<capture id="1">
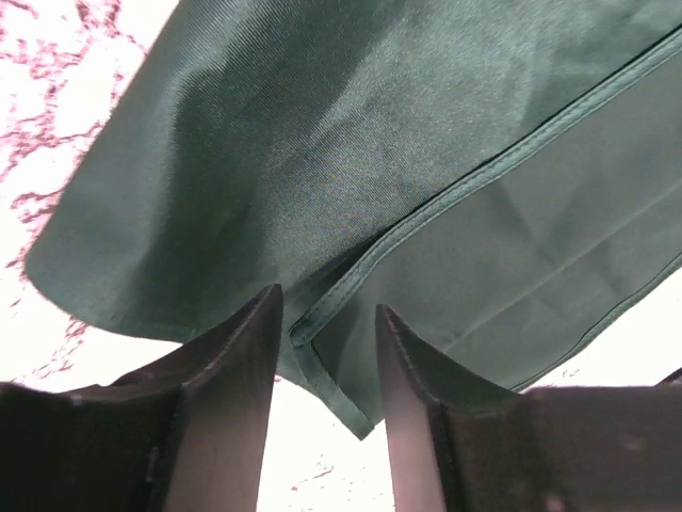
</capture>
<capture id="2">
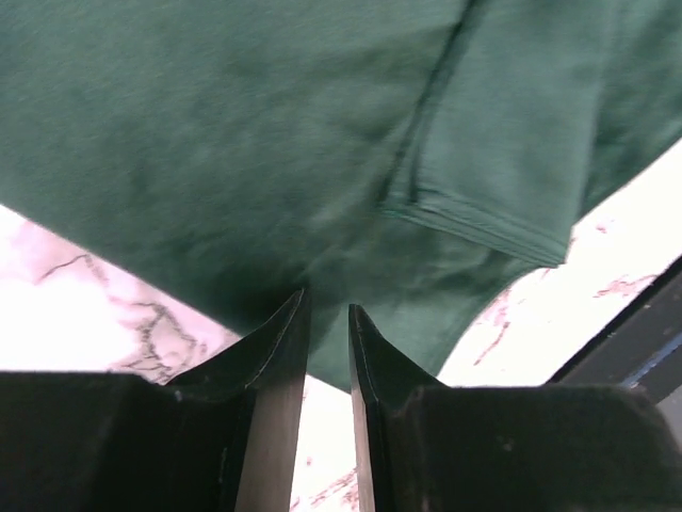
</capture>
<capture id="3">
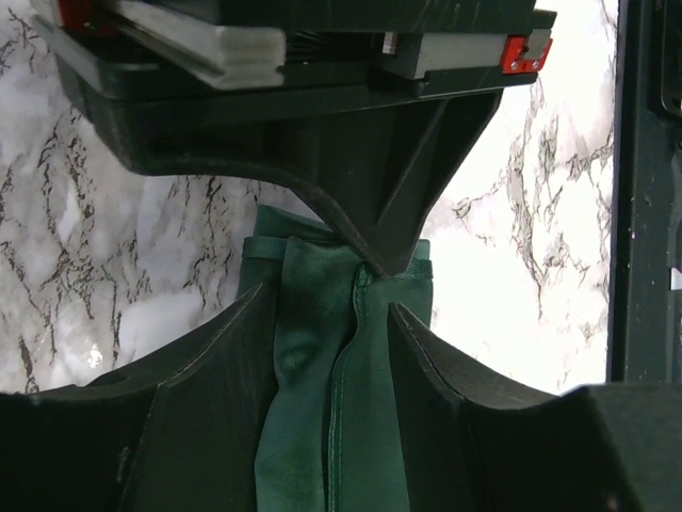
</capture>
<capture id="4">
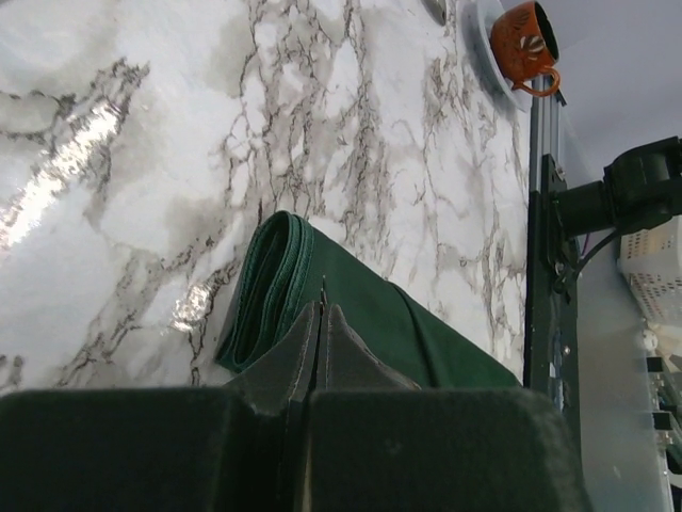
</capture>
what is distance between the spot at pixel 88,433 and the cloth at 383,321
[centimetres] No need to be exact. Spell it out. Twenty centimetres.
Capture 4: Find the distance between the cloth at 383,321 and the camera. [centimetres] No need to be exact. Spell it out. Twenty-three centimetres.
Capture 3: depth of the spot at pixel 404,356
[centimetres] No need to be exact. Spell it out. Ten centimetres.
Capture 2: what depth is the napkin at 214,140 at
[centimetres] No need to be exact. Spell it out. Eleven centimetres.
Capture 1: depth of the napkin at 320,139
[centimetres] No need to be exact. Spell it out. Fourteen centimetres.
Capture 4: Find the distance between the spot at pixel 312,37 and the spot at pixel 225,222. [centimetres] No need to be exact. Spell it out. Fifteen centimetres.
